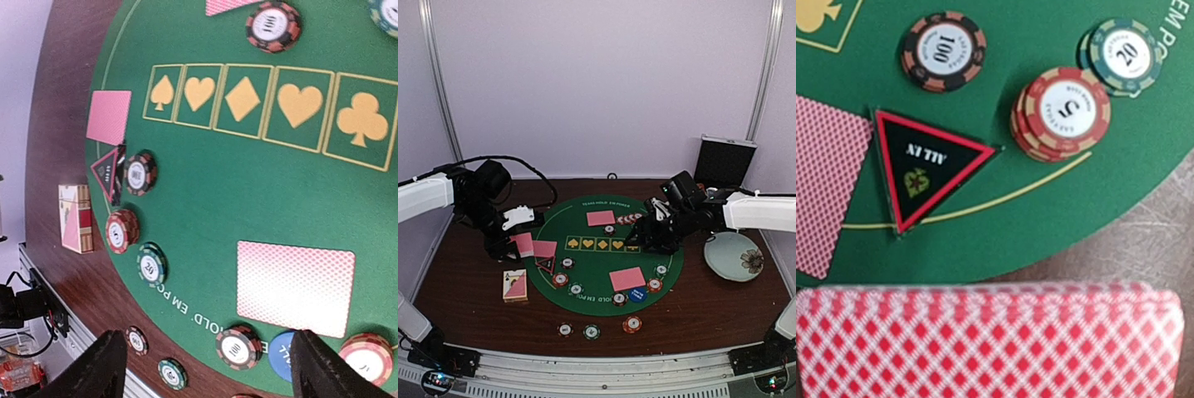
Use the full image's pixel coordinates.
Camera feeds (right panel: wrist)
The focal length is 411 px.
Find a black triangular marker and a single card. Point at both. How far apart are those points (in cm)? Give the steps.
Black triangular marker: at (926, 163), depth ≈ 19.3 cm
Single card: at (802, 181), depth ≈ 20.4 cm
Offset in the image plane ≈ 6.9 cm
Depth offset = 20.4 − 19.3 = 1.1 cm
Straight-line distance = √(offset in the image plane² + depth offset²) = √(6.9² + 1.1²) = 7.0 cm
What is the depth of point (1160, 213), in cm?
20.7
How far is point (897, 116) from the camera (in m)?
0.193
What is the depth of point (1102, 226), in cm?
20.6
